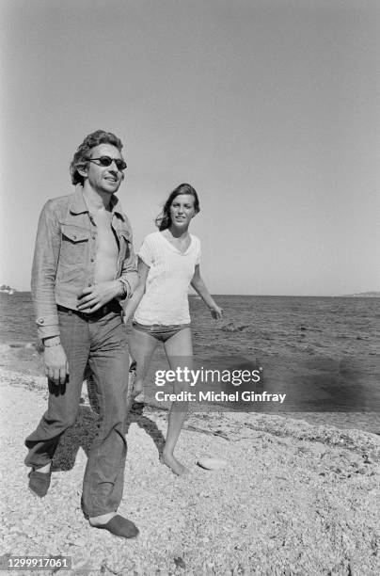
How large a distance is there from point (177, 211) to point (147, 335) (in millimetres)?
1189

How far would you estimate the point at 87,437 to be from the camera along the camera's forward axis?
437cm

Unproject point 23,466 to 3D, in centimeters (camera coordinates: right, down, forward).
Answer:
(-144, 155, 350)

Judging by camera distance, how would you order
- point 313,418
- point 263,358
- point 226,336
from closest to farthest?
point 313,418
point 263,358
point 226,336

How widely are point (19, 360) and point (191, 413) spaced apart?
8522mm

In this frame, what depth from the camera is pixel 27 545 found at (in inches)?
100

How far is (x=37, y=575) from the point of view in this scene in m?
2.34

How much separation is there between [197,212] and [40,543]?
9.49 feet

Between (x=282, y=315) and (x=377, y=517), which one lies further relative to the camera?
(x=282, y=315)

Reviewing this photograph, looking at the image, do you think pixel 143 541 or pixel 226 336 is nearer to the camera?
pixel 143 541

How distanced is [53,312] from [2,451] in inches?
76.5

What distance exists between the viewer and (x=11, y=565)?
93.8 inches

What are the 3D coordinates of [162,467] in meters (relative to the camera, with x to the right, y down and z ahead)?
(-0.26, 1.70, 3.83)

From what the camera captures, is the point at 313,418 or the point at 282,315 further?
the point at 282,315

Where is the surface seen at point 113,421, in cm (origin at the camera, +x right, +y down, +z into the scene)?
(-53, 91, 277)

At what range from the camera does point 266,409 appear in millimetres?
8164

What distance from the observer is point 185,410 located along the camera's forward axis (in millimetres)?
3744

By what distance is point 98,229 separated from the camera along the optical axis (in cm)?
292

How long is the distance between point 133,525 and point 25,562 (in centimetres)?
68

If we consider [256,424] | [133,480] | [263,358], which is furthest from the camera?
[263,358]

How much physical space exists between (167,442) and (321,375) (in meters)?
9.78

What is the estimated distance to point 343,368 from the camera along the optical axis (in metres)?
14.1

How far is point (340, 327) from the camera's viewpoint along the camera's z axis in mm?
33281
